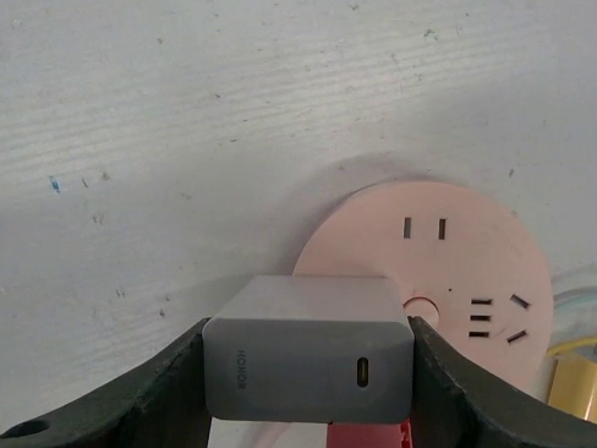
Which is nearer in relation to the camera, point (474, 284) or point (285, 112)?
point (474, 284)

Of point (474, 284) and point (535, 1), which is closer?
point (474, 284)

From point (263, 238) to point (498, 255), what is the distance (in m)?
0.093

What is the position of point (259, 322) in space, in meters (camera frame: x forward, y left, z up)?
(0.121, 0.010, -0.025)

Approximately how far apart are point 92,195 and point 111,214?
0.010 metres

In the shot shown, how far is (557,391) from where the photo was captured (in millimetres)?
214

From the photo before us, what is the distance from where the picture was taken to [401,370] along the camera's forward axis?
11.6cm

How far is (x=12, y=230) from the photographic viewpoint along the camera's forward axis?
0.620ft

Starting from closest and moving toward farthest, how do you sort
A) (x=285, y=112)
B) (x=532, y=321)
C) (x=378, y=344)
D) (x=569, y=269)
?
1. (x=378, y=344)
2. (x=532, y=321)
3. (x=285, y=112)
4. (x=569, y=269)

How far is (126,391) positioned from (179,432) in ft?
0.056

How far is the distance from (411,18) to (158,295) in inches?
5.98

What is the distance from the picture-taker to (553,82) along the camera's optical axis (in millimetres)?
202

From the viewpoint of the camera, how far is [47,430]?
0.073 metres

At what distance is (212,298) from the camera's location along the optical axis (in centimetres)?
20.0

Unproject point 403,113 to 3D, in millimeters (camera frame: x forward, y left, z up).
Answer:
(197, -44, 46)

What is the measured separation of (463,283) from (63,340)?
15.9 centimetres

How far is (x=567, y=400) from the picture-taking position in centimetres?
20.8

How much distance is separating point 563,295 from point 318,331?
158mm

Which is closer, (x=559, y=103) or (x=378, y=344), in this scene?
(x=378, y=344)

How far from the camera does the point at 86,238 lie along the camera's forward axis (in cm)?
19.2

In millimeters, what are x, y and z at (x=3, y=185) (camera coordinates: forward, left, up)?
(186, 109, 14)

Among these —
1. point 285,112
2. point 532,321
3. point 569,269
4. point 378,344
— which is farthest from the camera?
point 569,269

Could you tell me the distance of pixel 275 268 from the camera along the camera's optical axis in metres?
0.202
